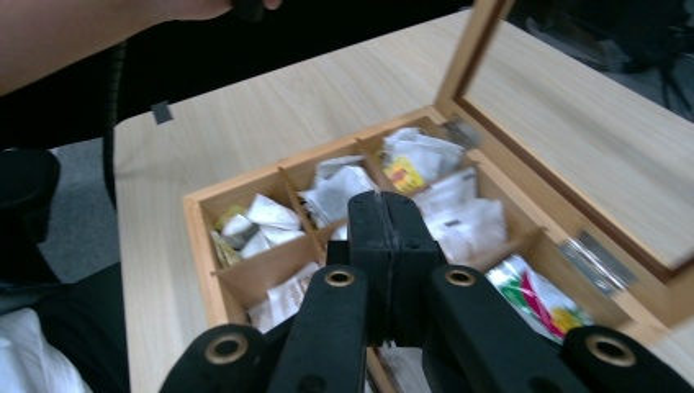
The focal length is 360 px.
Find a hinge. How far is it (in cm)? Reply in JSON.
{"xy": [585, 251], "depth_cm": 22.2}
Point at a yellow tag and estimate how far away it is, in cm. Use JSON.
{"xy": [403, 176], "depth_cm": 29.0}
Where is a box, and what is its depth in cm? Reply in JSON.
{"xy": [627, 280], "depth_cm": 20.6}
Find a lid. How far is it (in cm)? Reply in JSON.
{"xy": [606, 144], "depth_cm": 38.0}
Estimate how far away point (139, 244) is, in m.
0.341
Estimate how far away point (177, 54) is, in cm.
92.3
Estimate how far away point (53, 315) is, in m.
0.342
